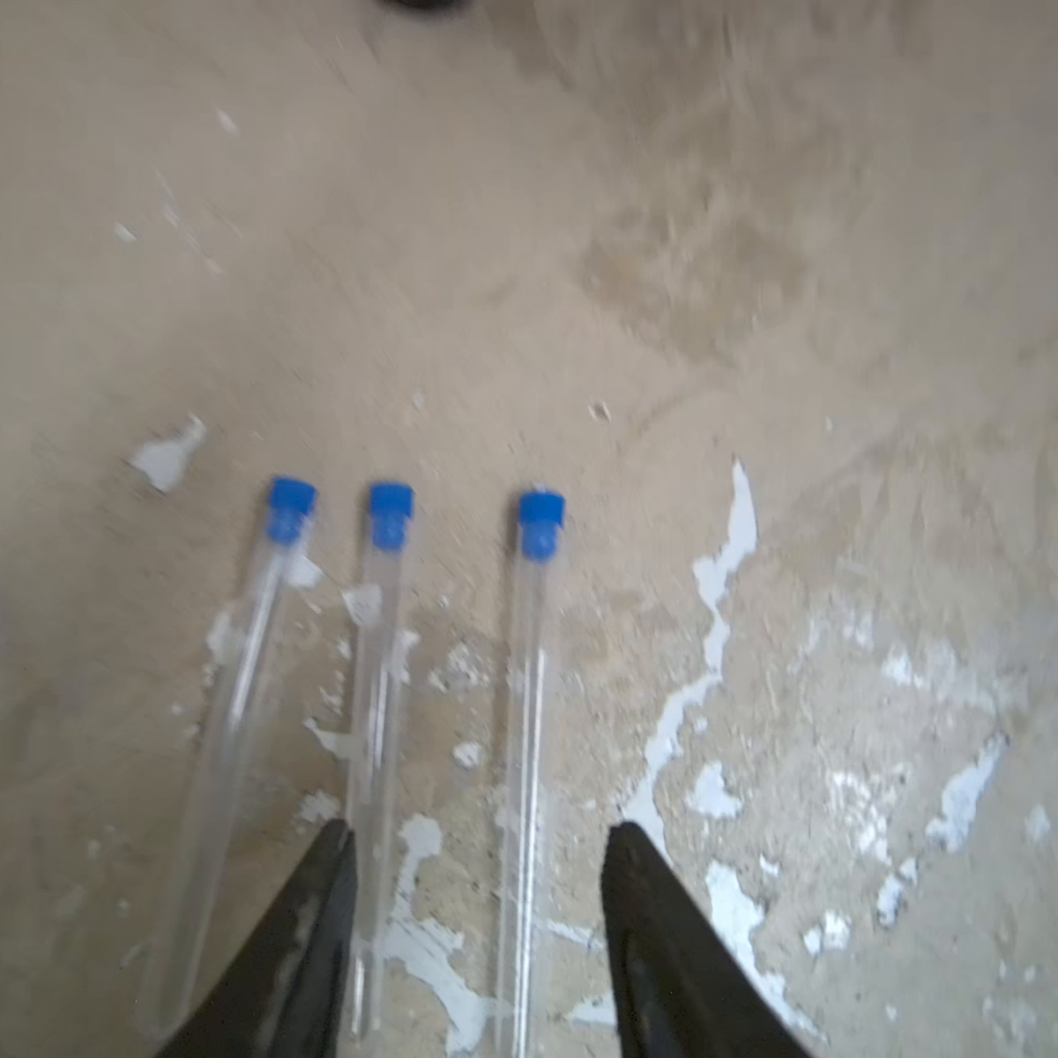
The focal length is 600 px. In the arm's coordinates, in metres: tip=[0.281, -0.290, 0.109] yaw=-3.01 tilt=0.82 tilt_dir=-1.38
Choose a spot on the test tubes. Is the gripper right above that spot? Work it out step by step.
Test tubes: pixel (241, 697)
Spot straight below the gripper: (500, 807)
Offset right in the image ≈ -0.088 m
Offset up in the image ≈ 0.033 m
Image right, in the arm's axes = (cos(yaw), sin(yaw)) = (cos(-3.01), sin(-3.01)) = (-0.991, -0.131)
Image up, in the arm's axes = (-sin(yaw), cos(yaw)) = (0.131, -0.991)
Move = offset right × image right + offset up × image up = -0.088 × (-0.991, -0.131) + 0.033 × (0.131, -0.991) = (0.092, -0.021) m
New position = tip + move = (0.281, -0.290) + (0.092, -0.021) = (0.373, -0.311) m
Distance to move = √(0.092² + (-0.021)²) = 0.094 m
Lined up (within 0.02 m)? 0.094 ≥ 0.02, so no
